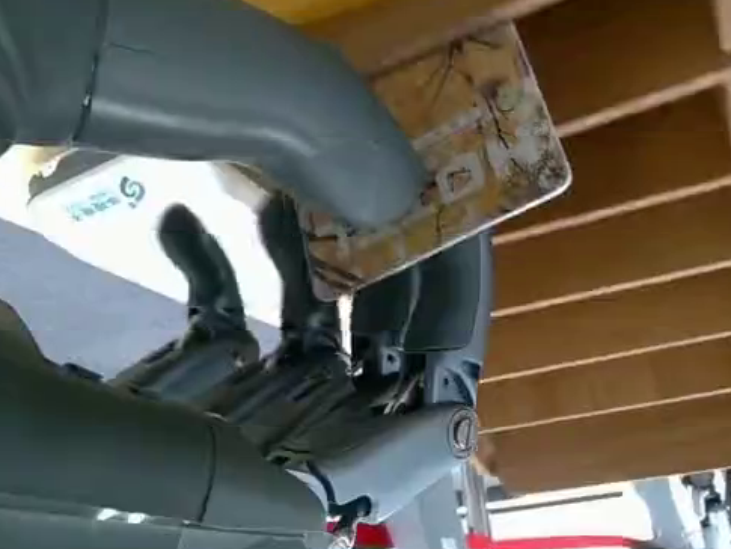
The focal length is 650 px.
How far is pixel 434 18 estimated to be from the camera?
5.57 inches

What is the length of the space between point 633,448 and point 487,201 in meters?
0.137

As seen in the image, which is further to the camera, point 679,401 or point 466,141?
point 679,401

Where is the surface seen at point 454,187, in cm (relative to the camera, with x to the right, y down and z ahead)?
(1.9, -1.8, 13.6)

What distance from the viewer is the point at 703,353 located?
0.196m

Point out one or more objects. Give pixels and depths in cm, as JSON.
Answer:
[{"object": "brown patterned card", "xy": [464, 148], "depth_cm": 13.7}]

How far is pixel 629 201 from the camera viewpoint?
0.503 feet

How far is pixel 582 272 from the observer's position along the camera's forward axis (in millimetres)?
176

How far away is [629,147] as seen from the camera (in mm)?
157

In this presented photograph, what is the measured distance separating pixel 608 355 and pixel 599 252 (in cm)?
3.5

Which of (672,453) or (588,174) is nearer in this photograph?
(588,174)

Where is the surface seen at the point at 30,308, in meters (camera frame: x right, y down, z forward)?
(-1.031, 0.106, 2.100)

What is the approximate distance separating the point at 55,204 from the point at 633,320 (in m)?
0.207

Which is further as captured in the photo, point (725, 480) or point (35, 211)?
point (725, 480)

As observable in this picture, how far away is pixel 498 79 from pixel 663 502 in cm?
337.8

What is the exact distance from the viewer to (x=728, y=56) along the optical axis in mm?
127

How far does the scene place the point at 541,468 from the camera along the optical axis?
238 mm

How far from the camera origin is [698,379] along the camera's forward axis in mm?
195
